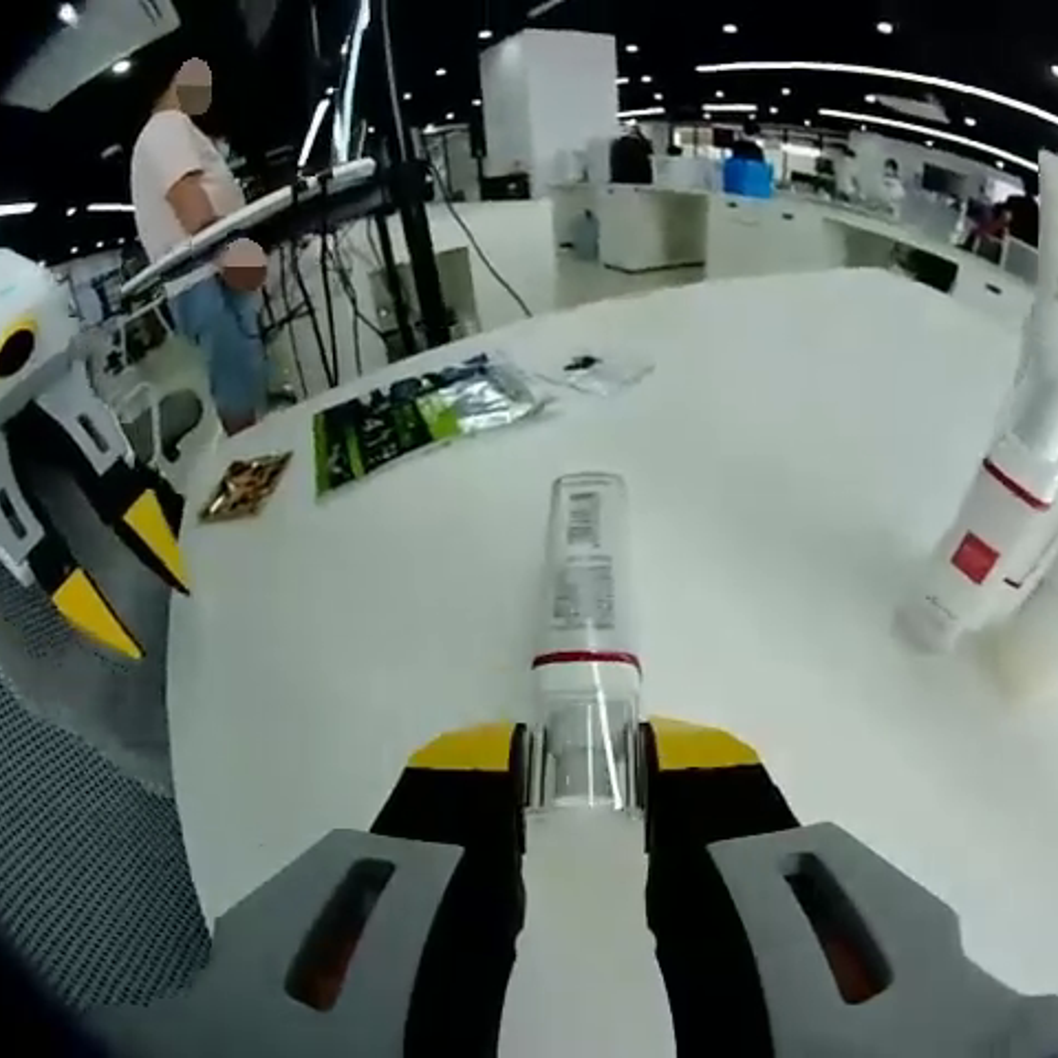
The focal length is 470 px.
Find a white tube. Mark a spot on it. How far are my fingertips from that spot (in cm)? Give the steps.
Where the fingertips would meet: at (622, 708), depth ≈ 12.8 cm
White tube: at (587, 666), depth ≈ 11.3 cm
Forward = object depth - fingertip depth = 11.3 - 12.8 = -1.5 cm
Right of the fingertips ≈ -1.0 cm
Down from the fingertips ≈ -1.8 cm
Straight-line distance = sqrt(forward^2 + right^2 + down^2) = sqrt((-1.5)^2 + (-1.0)^2 + (-1.8)^2) = 2.5 cm
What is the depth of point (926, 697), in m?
0.13
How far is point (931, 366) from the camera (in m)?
0.35
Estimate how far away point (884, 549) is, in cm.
18.7
